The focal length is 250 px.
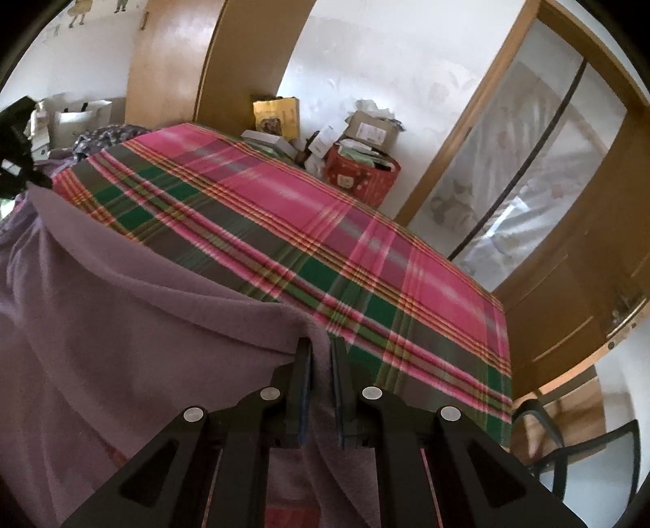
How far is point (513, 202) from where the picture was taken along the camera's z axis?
111.7cm

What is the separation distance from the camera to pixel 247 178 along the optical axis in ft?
1.101

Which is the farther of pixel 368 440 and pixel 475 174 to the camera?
pixel 475 174

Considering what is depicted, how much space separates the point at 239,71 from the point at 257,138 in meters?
0.396

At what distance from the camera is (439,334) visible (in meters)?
0.276

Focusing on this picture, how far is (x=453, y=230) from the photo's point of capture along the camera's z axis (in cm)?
141.7

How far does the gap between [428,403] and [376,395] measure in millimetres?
179

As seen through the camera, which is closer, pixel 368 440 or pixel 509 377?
pixel 368 440

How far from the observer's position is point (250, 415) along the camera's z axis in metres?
0.065

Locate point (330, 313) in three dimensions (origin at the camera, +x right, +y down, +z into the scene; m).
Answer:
(0.005, 0.033, 0.239)

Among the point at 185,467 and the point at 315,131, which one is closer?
the point at 185,467

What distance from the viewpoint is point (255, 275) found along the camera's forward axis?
0.234 metres

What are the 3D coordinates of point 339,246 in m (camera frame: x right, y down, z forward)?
(0.018, -0.040, 0.309)

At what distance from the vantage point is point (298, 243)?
0.938ft

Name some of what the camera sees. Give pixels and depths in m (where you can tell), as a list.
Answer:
- plaid blanket (308, 227): 0.310 m
- wooden door (576, 260)

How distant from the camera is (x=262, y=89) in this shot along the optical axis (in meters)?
1.035

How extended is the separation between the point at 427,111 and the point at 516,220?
850 millimetres

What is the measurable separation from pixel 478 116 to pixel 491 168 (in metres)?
0.401
